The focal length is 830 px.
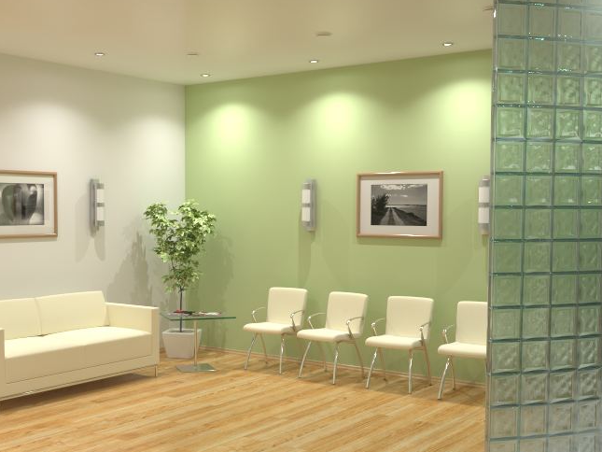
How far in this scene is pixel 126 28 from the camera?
7166mm

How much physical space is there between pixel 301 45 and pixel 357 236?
2.24m

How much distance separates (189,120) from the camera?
10491 millimetres

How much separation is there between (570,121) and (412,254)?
3.77 metres

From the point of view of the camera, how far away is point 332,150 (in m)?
9.32

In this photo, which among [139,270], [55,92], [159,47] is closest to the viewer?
[159,47]

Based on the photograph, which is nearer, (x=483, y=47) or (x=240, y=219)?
(x=483, y=47)

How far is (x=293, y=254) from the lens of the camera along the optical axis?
9635mm

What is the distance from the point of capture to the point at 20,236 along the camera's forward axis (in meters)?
8.38

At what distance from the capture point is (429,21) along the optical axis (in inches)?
280

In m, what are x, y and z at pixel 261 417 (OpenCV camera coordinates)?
(-0.34, 1.64, 7.03)

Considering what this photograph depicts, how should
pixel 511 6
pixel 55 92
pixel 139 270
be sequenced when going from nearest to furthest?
1. pixel 511 6
2. pixel 55 92
3. pixel 139 270

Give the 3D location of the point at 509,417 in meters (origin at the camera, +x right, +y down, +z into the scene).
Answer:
(1.25, 1.16, 5.08)

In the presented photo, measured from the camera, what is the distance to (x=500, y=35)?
500 centimetres

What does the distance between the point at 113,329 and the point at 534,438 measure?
4823mm

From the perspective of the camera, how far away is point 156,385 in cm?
826

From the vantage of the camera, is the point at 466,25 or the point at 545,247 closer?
the point at 545,247

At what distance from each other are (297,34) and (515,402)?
3918 millimetres

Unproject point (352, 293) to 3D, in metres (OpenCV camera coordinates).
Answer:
(0.55, 0.73, 8.99)

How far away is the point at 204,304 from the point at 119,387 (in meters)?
2.41

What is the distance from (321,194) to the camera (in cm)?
941

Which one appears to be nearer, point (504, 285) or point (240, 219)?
point (504, 285)

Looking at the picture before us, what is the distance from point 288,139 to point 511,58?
4.82 meters
